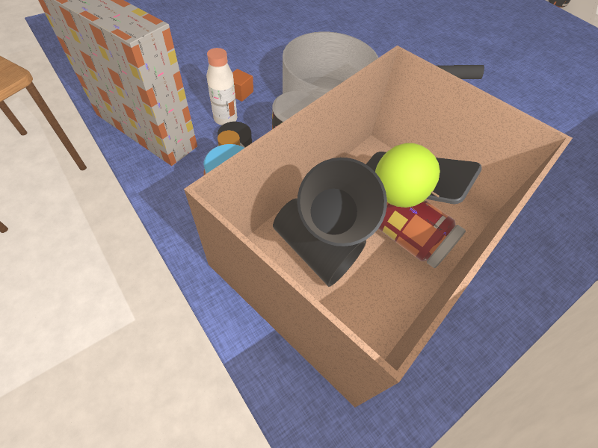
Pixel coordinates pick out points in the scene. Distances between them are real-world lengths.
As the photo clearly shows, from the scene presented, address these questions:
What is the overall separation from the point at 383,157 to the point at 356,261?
15.9 centimetres

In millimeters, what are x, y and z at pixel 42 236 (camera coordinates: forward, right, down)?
(1387, -986, 48)

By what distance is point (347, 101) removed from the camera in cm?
49.9

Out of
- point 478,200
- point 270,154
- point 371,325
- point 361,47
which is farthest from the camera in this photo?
point 361,47

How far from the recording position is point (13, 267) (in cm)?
131.1

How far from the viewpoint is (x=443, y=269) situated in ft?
1.70

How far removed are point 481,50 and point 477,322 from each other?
676 millimetres

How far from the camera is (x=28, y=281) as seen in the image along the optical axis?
1.29 m

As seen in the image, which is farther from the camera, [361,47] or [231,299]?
[361,47]

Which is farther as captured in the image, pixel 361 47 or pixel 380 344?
pixel 361 47

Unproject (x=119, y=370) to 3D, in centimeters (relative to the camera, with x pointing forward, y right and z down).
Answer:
(114.8, -57.3, 46.8)

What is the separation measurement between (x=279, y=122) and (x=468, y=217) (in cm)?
33.1

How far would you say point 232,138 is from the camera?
0.50 metres

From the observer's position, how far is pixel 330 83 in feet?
2.40

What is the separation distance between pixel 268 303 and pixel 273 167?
0.557 feet

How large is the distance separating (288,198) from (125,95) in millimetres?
278

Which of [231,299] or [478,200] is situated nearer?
[231,299]

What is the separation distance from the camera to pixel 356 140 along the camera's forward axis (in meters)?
0.62

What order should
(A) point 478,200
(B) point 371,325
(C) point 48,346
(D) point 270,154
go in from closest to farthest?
(D) point 270,154
(B) point 371,325
(A) point 478,200
(C) point 48,346

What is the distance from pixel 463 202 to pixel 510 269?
12.5 centimetres

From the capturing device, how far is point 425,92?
531 millimetres

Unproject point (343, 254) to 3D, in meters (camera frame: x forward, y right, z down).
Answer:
(0.435, 0.054, 0.037)

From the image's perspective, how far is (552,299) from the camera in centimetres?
50.7
